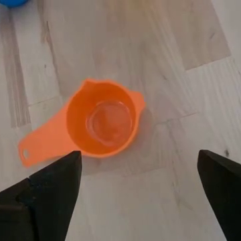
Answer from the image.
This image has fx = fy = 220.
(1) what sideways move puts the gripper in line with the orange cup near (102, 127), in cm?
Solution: 2.8 centimetres left, approximately.
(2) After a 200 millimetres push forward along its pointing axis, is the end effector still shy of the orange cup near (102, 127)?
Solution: Nope.
